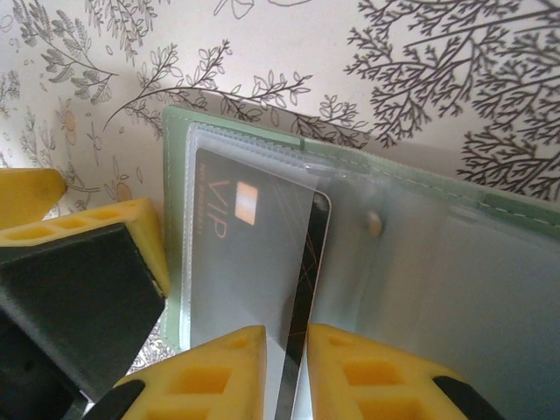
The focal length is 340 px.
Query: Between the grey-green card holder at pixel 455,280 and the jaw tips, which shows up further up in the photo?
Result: the grey-green card holder at pixel 455,280
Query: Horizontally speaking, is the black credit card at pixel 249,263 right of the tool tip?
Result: no
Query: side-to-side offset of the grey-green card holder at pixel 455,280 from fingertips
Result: right by 39 mm
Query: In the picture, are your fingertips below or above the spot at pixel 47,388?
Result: above
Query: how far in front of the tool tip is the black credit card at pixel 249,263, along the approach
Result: 28 mm
